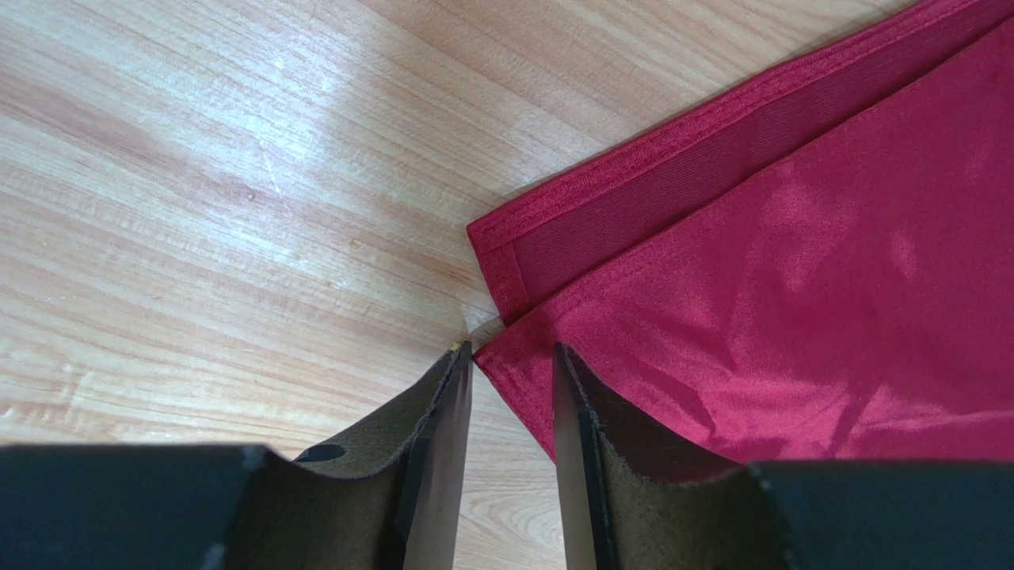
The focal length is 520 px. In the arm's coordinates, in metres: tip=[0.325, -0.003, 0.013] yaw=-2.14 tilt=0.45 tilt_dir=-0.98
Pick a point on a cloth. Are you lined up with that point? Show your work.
Cloth: at (790, 317)
Spot straight below the gripper: (510, 350)
Offset right in the picture: about 0.092 m
Offset up in the picture: about 0.002 m
Picture right, in the arm's axes = (cos(yaw), sin(yaw)) = (cos(-2.14), sin(-2.14)) = (-0.539, -0.842)
Picture up, in the arm's axes = (-sin(yaw), cos(yaw)) = (0.842, -0.539)
Move = offset right * picture right + offset up * picture up = 0.092 * (-0.539, -0.842) + 0.002 * (0.842, -0.539) = (-0.048, -0.079) m
New position = tip + move = (0.325, -0.003) + (-0.048, -0.079) = (0.277, -0.082) m
Distance to move = sqrt((-0.048)^2 + (-0.079)^2) = 0.092 m
Lined up (within 0.02 m)? 0.092 >= 0.02, so no
